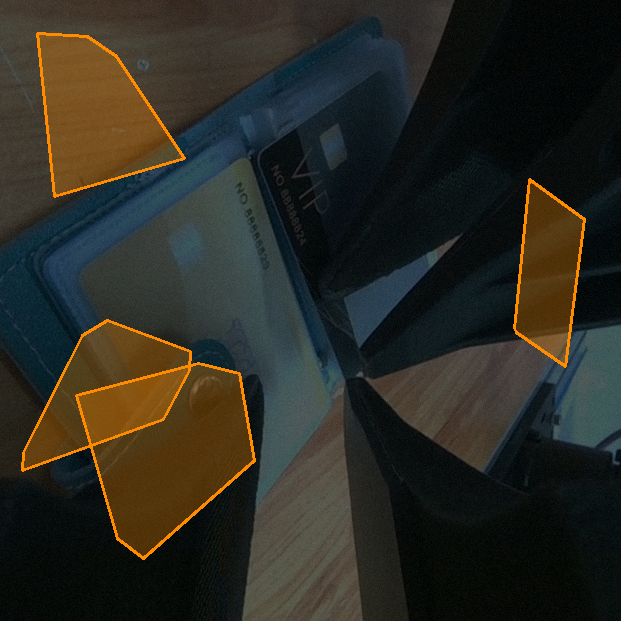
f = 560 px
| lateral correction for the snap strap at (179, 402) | Left. |
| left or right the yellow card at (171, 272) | Left. |
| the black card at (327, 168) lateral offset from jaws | 7 mm right. |
